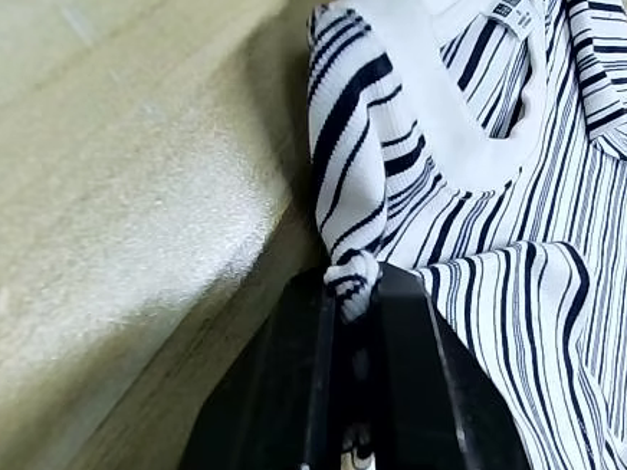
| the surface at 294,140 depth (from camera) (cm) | 9.0 |
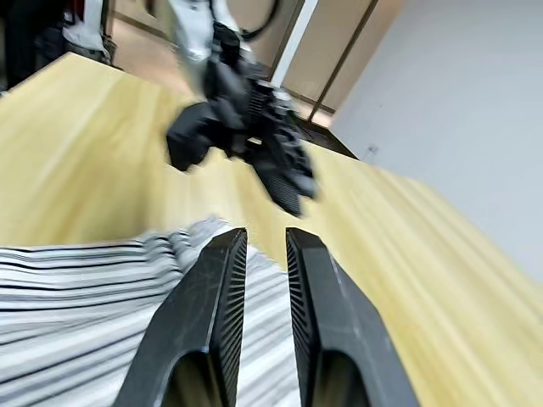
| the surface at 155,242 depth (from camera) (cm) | 25.1 |
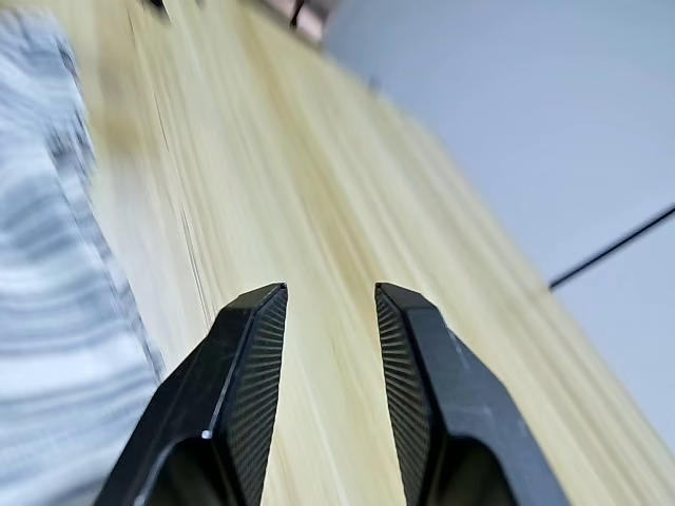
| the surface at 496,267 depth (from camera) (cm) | 58.2 |
